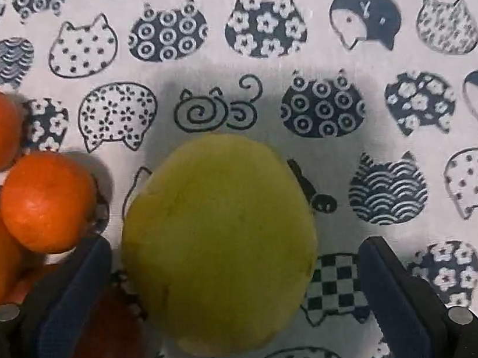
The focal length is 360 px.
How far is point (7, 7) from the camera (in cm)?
18.1
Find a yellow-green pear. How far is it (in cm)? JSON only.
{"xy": [220, 242], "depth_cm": 10.1}
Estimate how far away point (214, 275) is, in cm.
9.9
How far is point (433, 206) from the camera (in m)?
0.154
